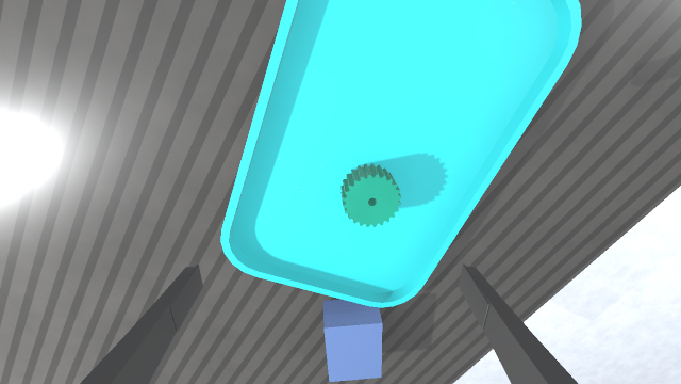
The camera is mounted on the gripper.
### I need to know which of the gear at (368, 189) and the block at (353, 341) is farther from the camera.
block

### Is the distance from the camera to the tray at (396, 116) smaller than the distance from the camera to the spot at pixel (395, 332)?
yep

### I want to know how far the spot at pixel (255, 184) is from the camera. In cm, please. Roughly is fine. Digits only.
24

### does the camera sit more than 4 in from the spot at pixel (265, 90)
yep

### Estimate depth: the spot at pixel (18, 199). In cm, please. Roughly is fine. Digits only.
24

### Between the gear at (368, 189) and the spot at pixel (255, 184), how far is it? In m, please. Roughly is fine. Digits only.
0.09

